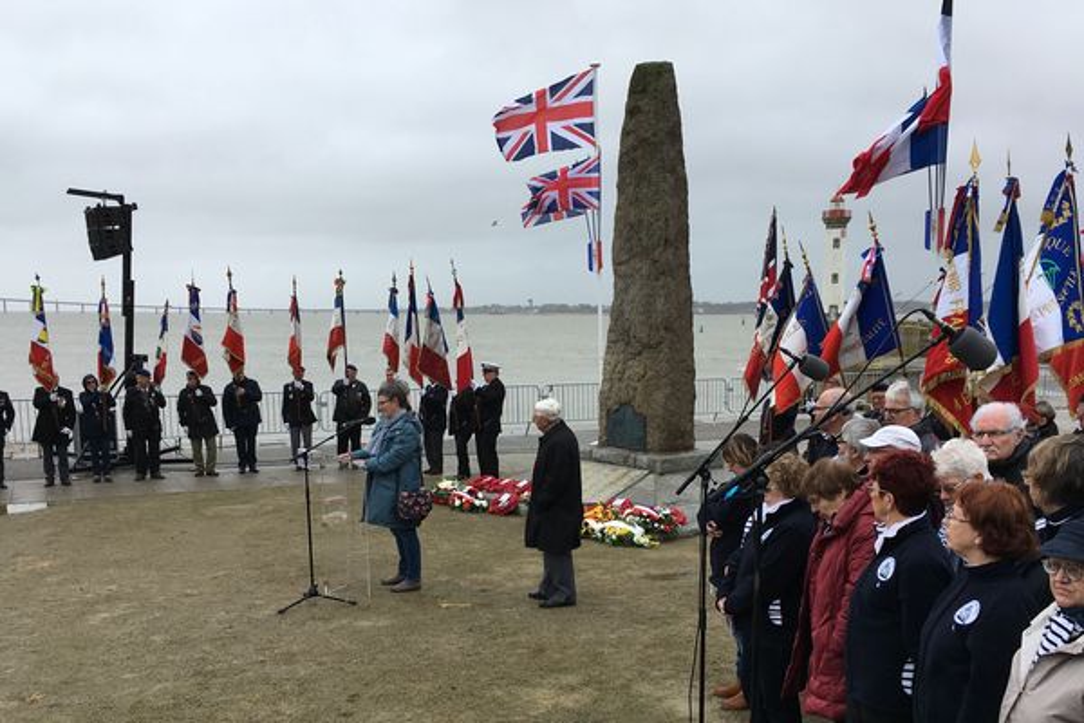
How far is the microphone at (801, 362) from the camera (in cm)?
469.9
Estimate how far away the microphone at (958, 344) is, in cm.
353.9
